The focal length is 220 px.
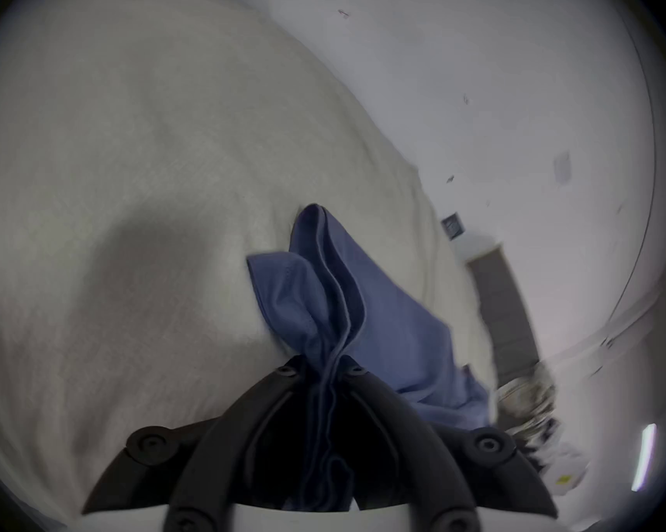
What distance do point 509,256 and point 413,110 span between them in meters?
1.03

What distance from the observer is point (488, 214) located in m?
1.15

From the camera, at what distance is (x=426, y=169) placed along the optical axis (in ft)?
3.40

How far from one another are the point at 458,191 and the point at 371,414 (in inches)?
52.42

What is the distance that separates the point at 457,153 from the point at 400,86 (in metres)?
0.45

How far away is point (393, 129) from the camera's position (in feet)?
3.00

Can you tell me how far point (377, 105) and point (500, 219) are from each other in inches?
40.48

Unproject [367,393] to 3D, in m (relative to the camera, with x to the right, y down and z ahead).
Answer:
(0.013, 0.046, 0.071)

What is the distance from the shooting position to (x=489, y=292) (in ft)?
3.56

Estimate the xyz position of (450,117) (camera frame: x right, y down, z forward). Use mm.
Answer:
(580, -707, 810)

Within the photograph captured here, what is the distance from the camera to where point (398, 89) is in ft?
2.51

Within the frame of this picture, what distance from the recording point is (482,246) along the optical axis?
1327 mm

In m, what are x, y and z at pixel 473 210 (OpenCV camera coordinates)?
(0.864, -0.329, 1.157)

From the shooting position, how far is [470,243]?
4.353ft

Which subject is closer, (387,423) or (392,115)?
(387,423)

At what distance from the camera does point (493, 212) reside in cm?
112.8

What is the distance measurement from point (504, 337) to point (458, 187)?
0.84 m

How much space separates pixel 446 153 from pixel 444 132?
11.2 centimetres

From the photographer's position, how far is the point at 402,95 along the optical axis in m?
0.78
